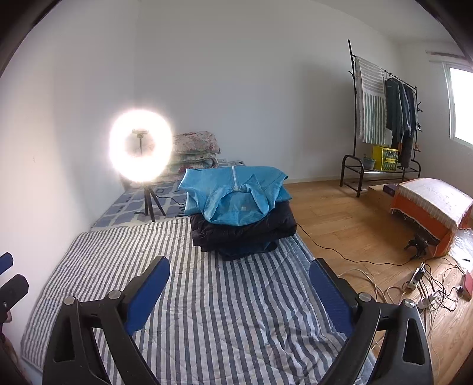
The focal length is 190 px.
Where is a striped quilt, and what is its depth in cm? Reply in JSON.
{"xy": [224, 311], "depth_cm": 35.3}
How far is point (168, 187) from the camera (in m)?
1.211
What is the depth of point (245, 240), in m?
0.483
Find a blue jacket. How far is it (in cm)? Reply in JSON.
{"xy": [236, 195], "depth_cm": 53.4}
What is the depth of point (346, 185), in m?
1.868
